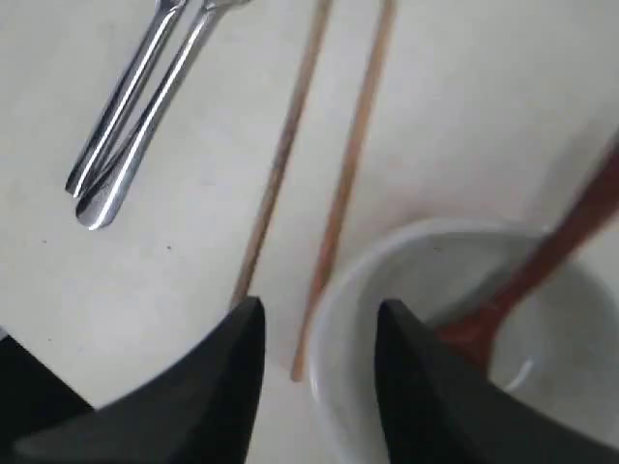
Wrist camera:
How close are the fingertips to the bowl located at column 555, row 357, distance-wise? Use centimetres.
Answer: 14.9 cm
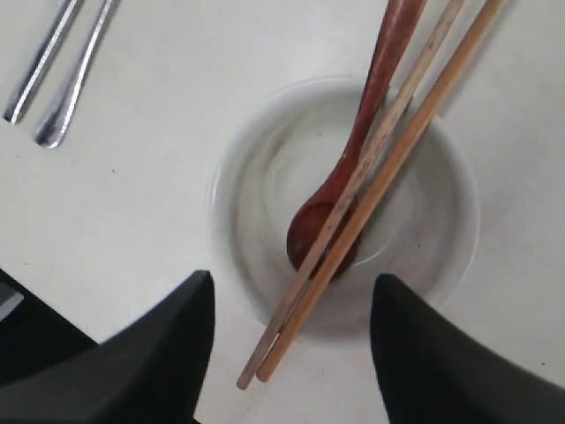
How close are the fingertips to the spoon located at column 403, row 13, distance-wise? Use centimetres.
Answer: 12.7 cm
